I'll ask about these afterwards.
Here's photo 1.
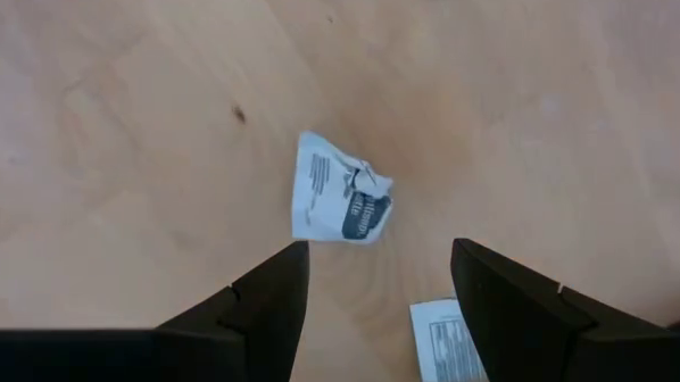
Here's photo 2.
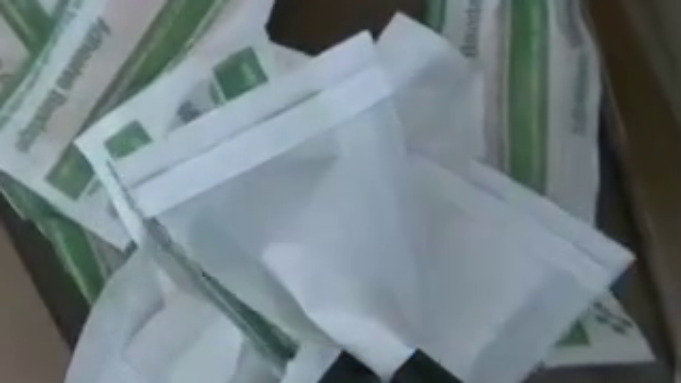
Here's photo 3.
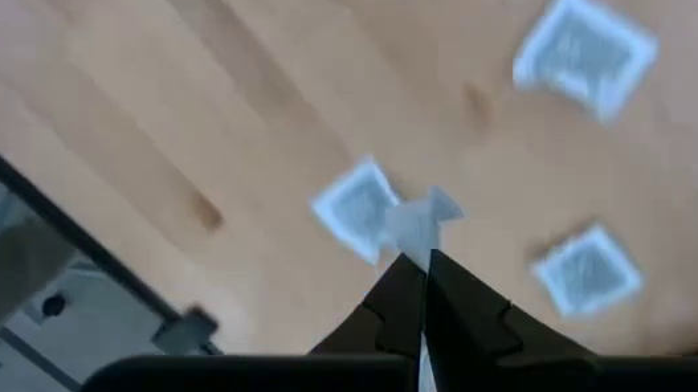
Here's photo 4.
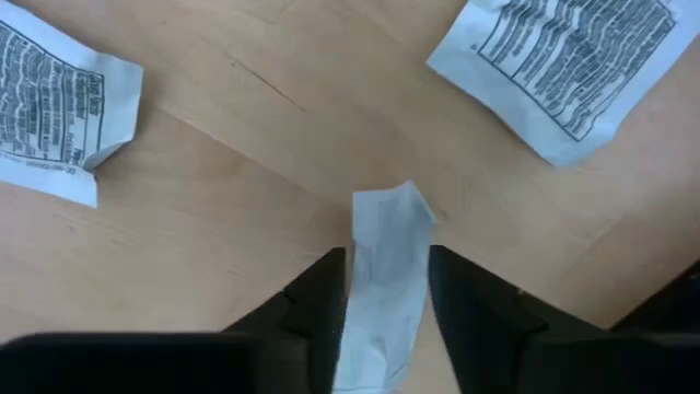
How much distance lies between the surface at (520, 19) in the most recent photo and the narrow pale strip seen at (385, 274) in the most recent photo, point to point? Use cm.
8.2
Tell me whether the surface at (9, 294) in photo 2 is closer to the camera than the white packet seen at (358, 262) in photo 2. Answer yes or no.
no
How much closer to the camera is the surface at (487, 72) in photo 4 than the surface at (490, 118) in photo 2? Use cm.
2.6
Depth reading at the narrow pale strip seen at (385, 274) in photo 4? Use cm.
11.7
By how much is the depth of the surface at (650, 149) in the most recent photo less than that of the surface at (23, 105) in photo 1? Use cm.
4.0
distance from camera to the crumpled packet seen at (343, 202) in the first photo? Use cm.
15.6
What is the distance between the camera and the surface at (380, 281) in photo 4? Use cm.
11.8
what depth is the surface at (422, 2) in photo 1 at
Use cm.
13.6
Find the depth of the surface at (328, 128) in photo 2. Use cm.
11.0
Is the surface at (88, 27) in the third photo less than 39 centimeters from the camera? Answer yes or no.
yes
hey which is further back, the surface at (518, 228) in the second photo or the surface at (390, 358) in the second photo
surface at (518, 228) in the second photo
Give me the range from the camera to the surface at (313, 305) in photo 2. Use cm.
11.0
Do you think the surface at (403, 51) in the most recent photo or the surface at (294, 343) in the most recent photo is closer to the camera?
surface at (294, 343) in the most recent photo
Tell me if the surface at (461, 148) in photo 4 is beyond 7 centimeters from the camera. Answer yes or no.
yes
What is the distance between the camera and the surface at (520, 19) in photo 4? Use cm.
8.9
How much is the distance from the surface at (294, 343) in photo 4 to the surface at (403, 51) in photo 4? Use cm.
7.7
